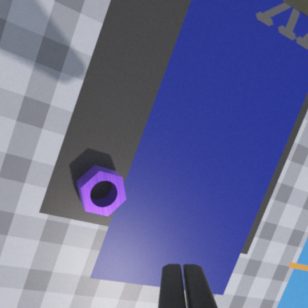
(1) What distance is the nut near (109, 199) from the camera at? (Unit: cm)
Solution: 15.3 cm
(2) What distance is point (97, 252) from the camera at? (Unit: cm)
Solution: 16.3 cm
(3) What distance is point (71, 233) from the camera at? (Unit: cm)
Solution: 15.5 cm
